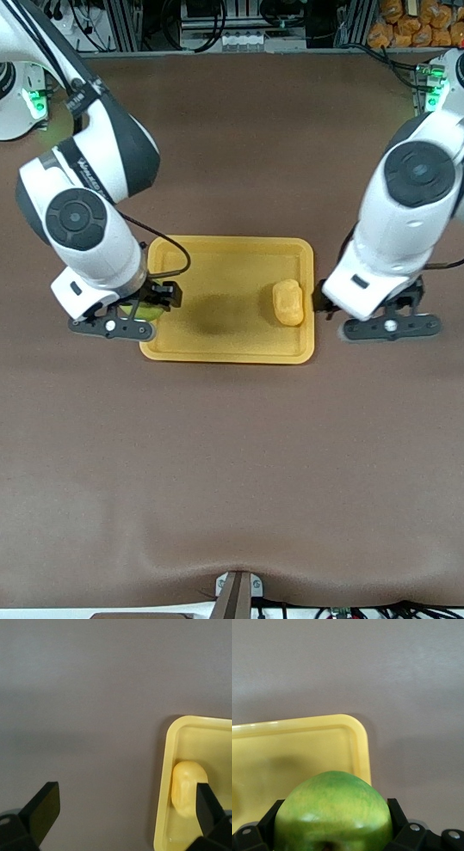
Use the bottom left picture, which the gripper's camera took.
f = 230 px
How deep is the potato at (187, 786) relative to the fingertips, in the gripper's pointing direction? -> Around 19.5 cm
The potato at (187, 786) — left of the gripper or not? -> No
